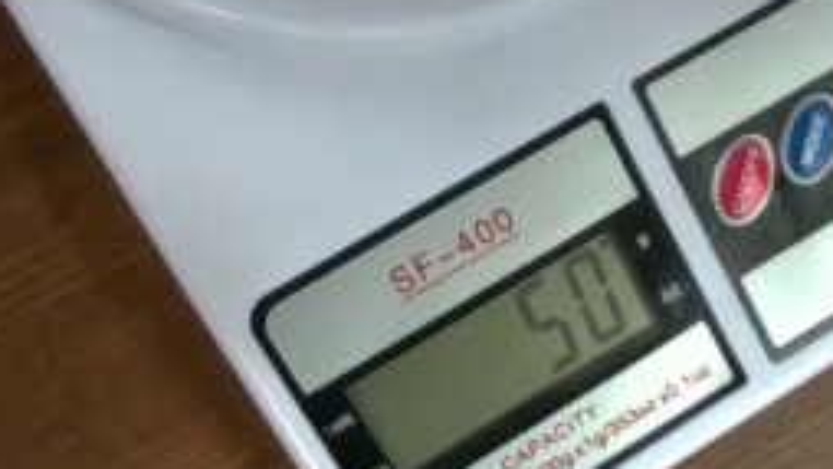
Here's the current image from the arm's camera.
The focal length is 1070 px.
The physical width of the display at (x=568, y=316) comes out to 1.8 centimeters.
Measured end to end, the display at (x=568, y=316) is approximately 5.1 centimeters.
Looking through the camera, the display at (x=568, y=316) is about 18.0 centimeters away.
